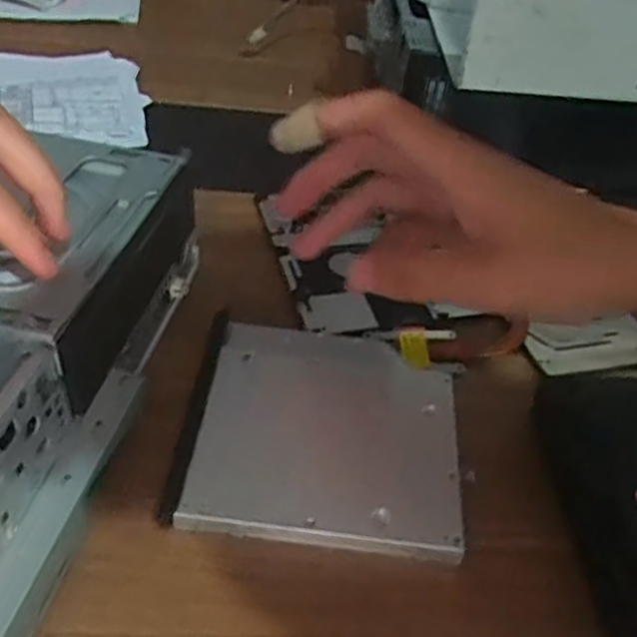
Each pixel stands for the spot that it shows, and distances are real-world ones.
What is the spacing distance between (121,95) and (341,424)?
381mm

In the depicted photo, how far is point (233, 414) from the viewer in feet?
1.11

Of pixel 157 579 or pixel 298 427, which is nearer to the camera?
pixel 157 579

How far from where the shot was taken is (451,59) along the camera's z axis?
481 millimetres

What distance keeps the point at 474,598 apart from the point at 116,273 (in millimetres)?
209

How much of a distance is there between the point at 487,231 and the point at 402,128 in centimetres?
5.0

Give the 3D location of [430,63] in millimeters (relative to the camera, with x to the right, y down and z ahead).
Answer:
(78, -176, 456)

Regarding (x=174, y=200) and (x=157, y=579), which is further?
(x=174, y=200)

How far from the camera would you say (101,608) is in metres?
0.26

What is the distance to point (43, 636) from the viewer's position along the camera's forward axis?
0.25 metres

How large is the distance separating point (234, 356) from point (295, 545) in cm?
10.7

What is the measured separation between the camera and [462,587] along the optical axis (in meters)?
0.28

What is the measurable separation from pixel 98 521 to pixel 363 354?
15.6 cm

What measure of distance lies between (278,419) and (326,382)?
3.2 cm

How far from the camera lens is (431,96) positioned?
48.8 centimetres

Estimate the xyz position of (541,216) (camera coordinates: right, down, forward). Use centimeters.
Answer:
(8.5, -3.9, 25.0)

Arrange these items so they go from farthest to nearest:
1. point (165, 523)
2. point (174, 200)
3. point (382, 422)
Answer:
point (174, 200) → point (382, 422) → point (165, 523)

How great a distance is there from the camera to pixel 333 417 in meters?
0.34

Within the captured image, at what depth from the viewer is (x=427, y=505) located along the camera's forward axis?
0.981 feet

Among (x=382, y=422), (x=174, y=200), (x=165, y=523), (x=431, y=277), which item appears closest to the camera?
(x=431, y=277)

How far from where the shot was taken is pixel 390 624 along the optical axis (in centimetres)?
26.7

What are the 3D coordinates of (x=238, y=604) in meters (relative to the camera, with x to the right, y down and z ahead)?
(-0.033, 0.116, 0.267)

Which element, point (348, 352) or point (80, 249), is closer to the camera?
point (80, 249)
